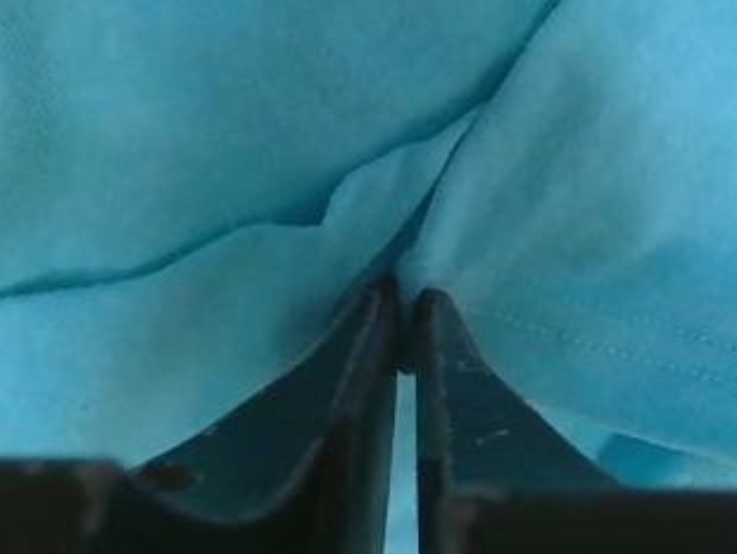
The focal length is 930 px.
Length of the straight line joining pixel (x=626, y=386) and pixel (x=690, y=136)? I need it in centimetres. Round it.
=> I'd say 5 cm.
Length of the straight line joining pixel (x=8, y=403) and pixel (x=198, y=219)? I need it in centimetres. Round it.
=> I'd say 4 cm.
Length of the straight line joining pixel (x=700, y=353) and pixel (x=662, y=334)? I need it in centimetres. Round it.
=> I'd say 1 cm.
distance camera pixel (x=198, y=219)
I need it in centimetres. Round it.
=> Its depth is about 13 cm.
Estimate the depth separation of pixel (x=716, y=436) relative to pixel (x=690, y=136). I need it in centimetres. Round it.
=> About 3 cm further away.
quick check: pixel (x=8, y=403) or pixel (x=626, y=386) closer to cam?
=> Pixel (x=8, y=403) is nearer the lens.
How far back from the lens is pixel (x=700, y=353)? I need it in centimetres. Round it.
=> Depth: 17 cm.
Please verify whether the lens is less than 7.1 cm from pixel (x=662, y=334). (yes/no)
=> No
